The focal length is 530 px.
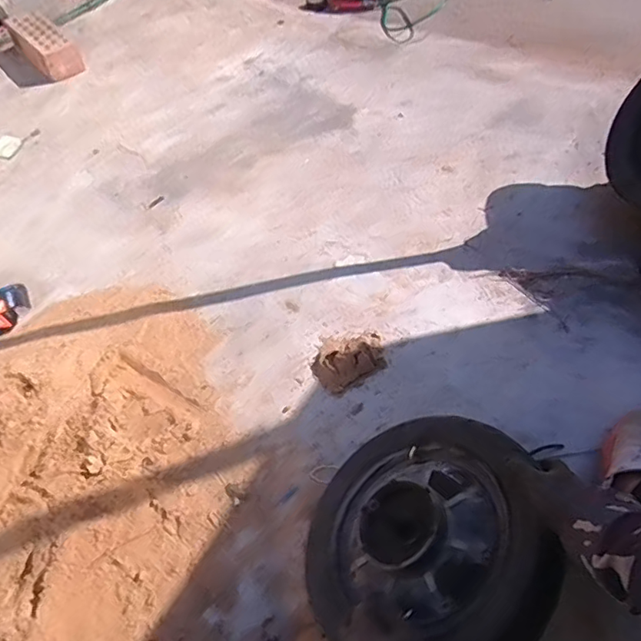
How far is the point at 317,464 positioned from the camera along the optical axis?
901 millimetres

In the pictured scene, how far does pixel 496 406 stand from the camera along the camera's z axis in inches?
35.84

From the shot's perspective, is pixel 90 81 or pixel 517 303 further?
pixel 90 81

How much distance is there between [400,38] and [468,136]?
59.4 centimetres

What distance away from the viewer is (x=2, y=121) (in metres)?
1.542

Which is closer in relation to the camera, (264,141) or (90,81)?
(264,141)

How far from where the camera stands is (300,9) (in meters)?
1.960

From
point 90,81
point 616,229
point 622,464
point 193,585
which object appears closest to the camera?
point 622,464

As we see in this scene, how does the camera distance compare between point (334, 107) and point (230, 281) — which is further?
point (334, 107)

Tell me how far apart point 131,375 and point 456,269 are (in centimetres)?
70.5

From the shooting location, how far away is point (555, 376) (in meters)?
0.951

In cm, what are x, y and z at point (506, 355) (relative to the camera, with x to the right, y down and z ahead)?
(35.0, 6.7, 98.1)

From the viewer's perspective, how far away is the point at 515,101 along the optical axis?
1.563 meters

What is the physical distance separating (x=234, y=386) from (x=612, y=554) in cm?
69.3

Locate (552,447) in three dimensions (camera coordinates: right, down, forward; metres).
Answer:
(0.386, 0.212, 0.853)

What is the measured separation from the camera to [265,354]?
104.1 centimetres

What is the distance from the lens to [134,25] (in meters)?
1.822

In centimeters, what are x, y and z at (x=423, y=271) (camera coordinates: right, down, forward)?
(22.2, -10.3, 114.4)

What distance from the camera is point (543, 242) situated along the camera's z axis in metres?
1.175

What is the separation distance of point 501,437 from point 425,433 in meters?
0.107

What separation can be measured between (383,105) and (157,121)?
0.633m

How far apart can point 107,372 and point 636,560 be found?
91.0 centimetres

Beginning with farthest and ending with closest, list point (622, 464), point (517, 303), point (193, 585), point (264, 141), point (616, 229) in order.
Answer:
point (264, 141), point (616, 229), point (517, 303), point (193, 585), point (622, 464)
